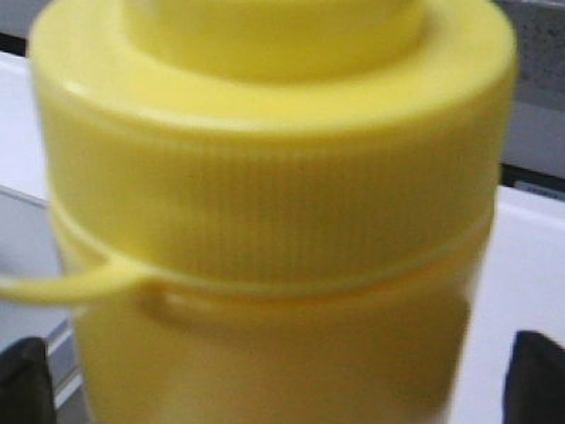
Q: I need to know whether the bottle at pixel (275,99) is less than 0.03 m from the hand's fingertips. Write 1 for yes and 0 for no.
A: 0
